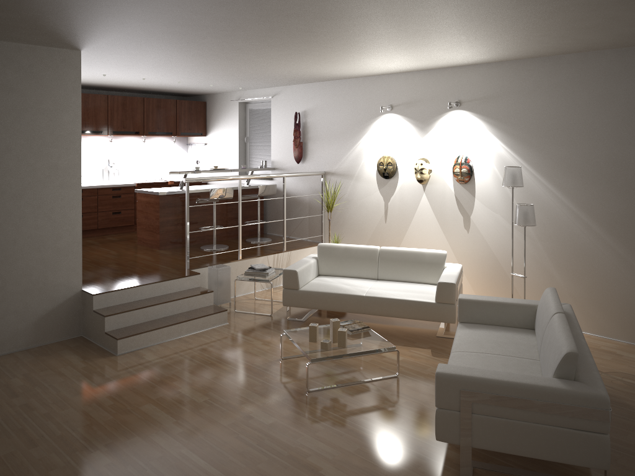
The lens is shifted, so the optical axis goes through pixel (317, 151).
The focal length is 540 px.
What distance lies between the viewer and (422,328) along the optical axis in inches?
218

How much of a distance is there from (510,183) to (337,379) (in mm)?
2474

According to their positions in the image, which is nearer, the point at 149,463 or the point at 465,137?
the point at 149,463

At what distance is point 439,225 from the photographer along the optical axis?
6.55 m

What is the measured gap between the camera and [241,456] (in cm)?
327

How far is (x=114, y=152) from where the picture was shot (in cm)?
931

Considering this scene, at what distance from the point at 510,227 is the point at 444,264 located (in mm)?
842

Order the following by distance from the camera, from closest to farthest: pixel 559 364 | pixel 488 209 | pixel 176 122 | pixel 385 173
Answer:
pixel 559 364 → pixel 488 209 → pixel 385 173 → pixel 176 122

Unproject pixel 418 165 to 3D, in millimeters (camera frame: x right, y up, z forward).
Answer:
(1228, -178, 6615)

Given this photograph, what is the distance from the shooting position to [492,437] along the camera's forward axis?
2.99 m

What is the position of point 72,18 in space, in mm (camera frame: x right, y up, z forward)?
(-1789, 970, 3961)

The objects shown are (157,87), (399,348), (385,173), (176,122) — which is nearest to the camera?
(399,348)

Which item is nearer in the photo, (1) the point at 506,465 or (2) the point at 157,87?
(1) the point at 506,465

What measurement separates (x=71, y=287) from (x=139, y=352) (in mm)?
1002

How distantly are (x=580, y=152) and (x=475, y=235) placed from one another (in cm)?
149

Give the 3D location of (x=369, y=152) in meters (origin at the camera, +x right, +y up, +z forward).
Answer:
(0.70, -0.01, 7.29)

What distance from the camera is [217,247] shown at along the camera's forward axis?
7.45m

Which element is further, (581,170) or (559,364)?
(581,170)

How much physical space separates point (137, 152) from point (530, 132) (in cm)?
668

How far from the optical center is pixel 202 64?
623 cm

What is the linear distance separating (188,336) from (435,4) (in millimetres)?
3878

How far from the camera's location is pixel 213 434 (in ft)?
11.5

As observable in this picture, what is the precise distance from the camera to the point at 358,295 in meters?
5.43
